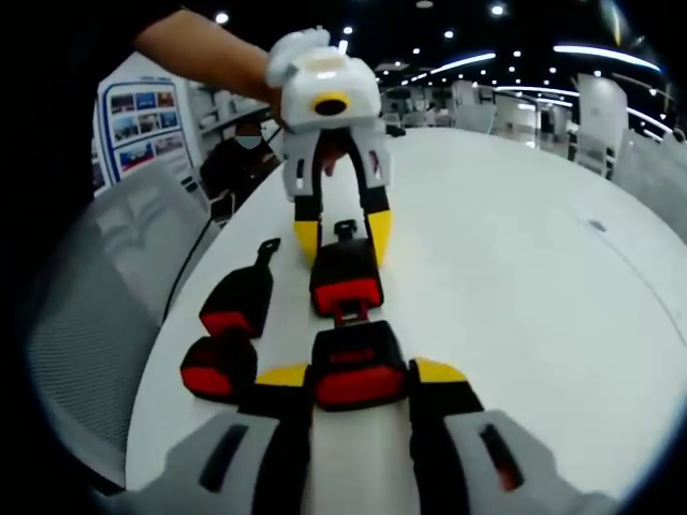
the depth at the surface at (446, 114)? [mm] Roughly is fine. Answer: 4134 millimetres.
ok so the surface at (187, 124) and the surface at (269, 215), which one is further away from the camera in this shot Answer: The surface at (187, 124).
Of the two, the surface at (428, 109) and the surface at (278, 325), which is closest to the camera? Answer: The surface at (278, 325).
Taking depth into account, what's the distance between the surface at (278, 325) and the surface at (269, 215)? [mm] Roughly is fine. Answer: 253 millimetres.
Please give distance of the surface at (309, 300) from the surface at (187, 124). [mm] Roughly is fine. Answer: 2449 millimetres.
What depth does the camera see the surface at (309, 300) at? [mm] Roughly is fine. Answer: 184 millimetres.
